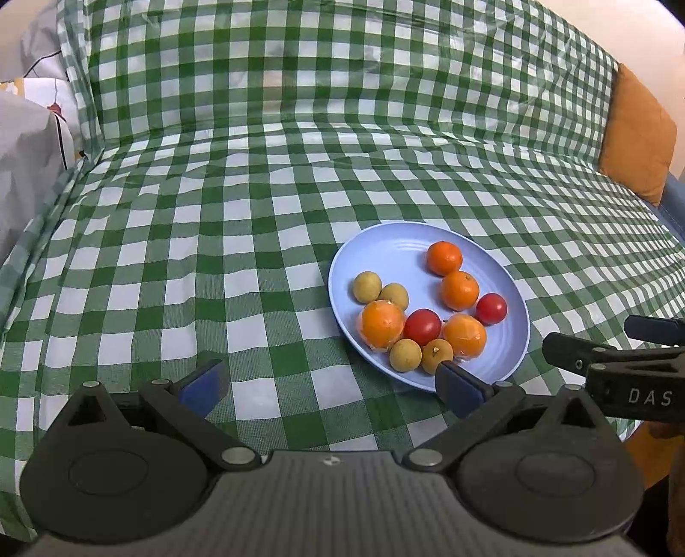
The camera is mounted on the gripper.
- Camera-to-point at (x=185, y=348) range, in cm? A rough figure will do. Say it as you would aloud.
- twenty-four centimetres
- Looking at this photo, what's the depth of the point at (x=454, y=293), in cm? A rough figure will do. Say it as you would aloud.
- twenty-eight centimetres
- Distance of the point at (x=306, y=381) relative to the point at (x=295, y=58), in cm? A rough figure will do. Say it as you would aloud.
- fifty-three centimetres
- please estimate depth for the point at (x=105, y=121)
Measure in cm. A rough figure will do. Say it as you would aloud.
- forty-one centimetres
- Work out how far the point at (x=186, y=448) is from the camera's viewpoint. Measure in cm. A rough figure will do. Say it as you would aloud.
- six centimetres
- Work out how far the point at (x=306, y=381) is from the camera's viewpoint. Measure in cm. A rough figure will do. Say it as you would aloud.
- twenty-three centimetres
